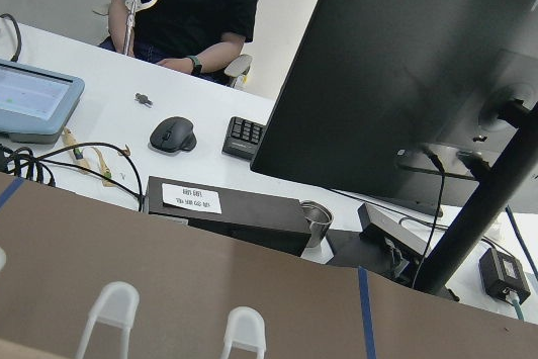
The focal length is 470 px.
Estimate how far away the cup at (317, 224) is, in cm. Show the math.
Physical size ≈ 6.3 cm
Edges: (315, 202), (320, 240)
Size in the image = √((320 − 315)² + (240 − 202)²) = 38 px
Distance from the camera = focal length × physical size ÷ size in the image = 470 × 6.3 ÷ 38 = 77.9 cm
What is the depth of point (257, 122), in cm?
101.5
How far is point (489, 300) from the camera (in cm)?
74.9
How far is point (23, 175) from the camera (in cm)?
63.4
